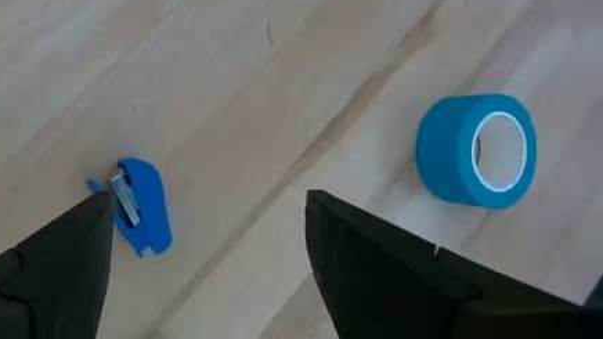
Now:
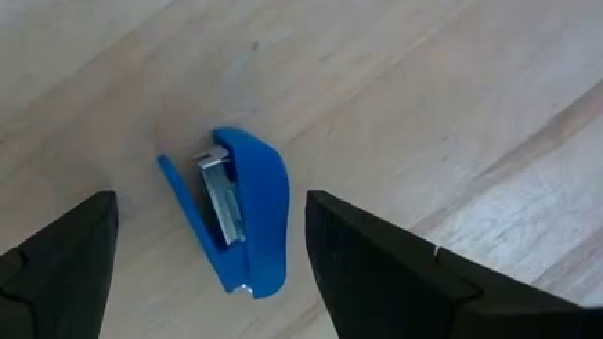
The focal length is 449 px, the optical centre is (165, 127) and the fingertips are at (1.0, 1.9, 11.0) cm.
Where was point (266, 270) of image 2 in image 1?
[159, 236]
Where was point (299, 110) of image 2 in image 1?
[167, 141]
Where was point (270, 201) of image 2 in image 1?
[155, 196]
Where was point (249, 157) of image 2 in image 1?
[137, 171]
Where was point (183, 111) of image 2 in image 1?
[99, 151]
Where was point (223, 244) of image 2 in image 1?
[131, 224]
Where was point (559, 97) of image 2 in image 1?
[327, 112]
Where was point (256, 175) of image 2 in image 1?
[144, 181]
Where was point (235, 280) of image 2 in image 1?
[142, 245]
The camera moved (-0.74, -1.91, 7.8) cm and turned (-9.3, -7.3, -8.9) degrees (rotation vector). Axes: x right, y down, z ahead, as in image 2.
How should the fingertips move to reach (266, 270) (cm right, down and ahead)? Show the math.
Same point in image 1: (159, 236)
Lens distortion: small
Corrected for the turn = (159, 236) rotated by (9.3, 7.3, 8.9) degrees = (205, 164)
Parallax in y = 164 - 270 = -106 px
Pixels from centre = 164 - 127 = 37 px
Depth = (focal length * move down - pixels from centre * move ahead) / parallax = (449 * (-1.91) - 37 * 7.8) / (-106) = (-857.59 - 288.6) / (-106) = -1146.19 / (-106) = 10.8 cm
Right of the camera = (x - centre x) * depth / focal length = (266 - 165) * 10.8 / 449 = 2.4 cm
Down from the camera = (y - centre y) * depth / focal length = (270 - 127) * 10.8 / 449 = 3.4 cm
Offset = (right, down, depth) - fingertips = (2.4, 3.4, 10.8) - (1.0, 1.9, 11.0) = (1.4, 1.5, -0.2) cm
Would closing now pinch that exact spot? maybe
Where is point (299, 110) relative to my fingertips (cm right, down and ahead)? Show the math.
Same point in image 1: (167, 141)
Lens distortion: small
Corrected for the turn = (167, 141) rotated by (9.3, 7.3, 8.9) degrees = (228, 72)
Parallax in x = 228 - 299 = -71 px
Pixels from centre = 228 - 165 = 63 px
Depth = (focal length * move right - pixels from centre * move ahead) / parallax = (449 * (-0.74) - 63 * 7.8) / (-71) = (-332.26 - 491.4) / (-71) = -823.66 / (-71) = 11.6 cm
Right of the camera = (x - centre x) * depth / focal length = (299 - 165) * 11.6 / 449 = 3.5 cm
Down from the camera = (y - centre y) * depth / focal length = (110 - 127) * 11.6 / 449 = -0.4 cm
Offset = (right, down, depth) - fingertips = (3.5, -0.4, 11.6) - (1.0, 1.9, 11.0) = (2.5, -2.3, 0.6) cm
Would closing now pinch that exact spot? no
